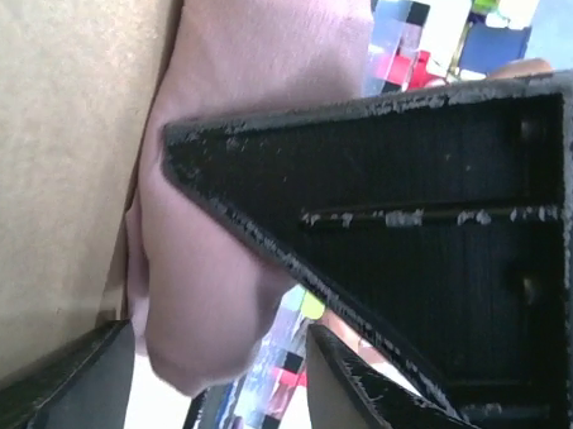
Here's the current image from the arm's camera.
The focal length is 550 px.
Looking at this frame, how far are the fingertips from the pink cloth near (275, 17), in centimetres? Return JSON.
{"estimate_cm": 8.0}
